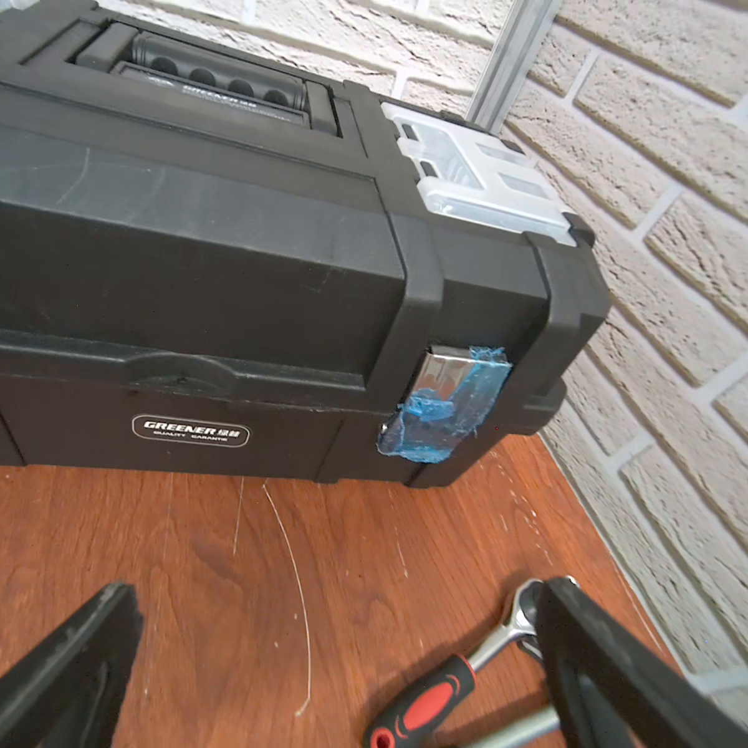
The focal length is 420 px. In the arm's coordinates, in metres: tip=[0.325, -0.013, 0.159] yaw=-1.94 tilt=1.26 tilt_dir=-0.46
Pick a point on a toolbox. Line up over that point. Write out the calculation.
Toolbox: at (119, 245)
Where the gripper would land: (258, 718)
Error right in the picture ≈ -0.086 m
Error up in the picture ≈ 0.102 m
Picture right, in the arm's axes = (cos(yaw), sin(yaw)) = (cos(-1.94), sin(-1.94)) = (-0.361, -0.933)
Picture up, in the arm's axes = (-sin(yaw), cos(yaw)) = (0.933, -0.361)
Move = error right × picture right + error up × picture up = -0.086 × (-0.361, -0.933) + 0.102 × (0.933, -0.361) = (0.126, 0.043) m
New position = tip + move = (0.325, -0.013) + (0.126, 0.043) = (0.451, 0.030) m
Distance to move = √(0.126² + 0.043²) = 0.133 m
Lined up before the move (within 0.02 m)? 0.133 ≥ 0.02, so no
